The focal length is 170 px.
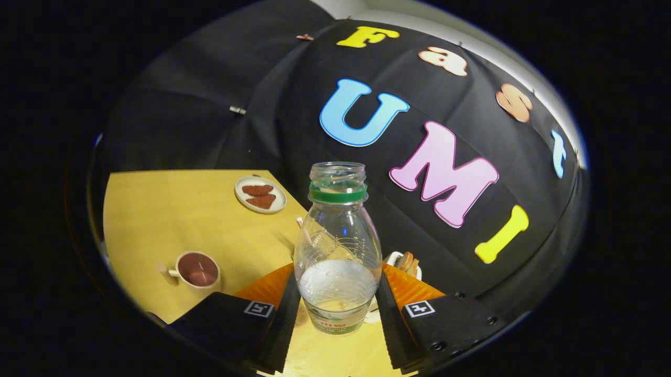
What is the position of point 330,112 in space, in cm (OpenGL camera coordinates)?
(-4.0, 41.9, -67.2)

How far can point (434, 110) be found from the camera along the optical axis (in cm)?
48.5

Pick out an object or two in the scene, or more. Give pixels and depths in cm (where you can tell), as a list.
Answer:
- bottle (338, 246): 8.9 cm
- table (157, 220)

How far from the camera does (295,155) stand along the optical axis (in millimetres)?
784

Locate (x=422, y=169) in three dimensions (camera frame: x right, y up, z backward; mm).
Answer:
(286, 103, -537)

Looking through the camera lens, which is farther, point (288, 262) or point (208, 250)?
point (288, 262)

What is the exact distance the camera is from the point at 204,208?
42.3cm

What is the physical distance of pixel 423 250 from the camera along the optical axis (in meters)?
0.559

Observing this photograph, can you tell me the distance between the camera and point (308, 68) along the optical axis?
70.3 centimetres

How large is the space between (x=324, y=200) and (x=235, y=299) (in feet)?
0.275

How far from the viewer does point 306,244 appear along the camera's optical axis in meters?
0.094

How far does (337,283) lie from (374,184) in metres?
0.559

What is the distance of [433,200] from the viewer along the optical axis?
532 mm

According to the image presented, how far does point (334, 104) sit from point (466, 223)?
77.0 centimetres

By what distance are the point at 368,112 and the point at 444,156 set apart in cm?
34.9

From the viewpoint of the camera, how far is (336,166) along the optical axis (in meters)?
0.086

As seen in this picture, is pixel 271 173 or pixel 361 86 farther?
pixel 271 173

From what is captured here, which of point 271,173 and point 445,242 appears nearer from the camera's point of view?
point 445,242
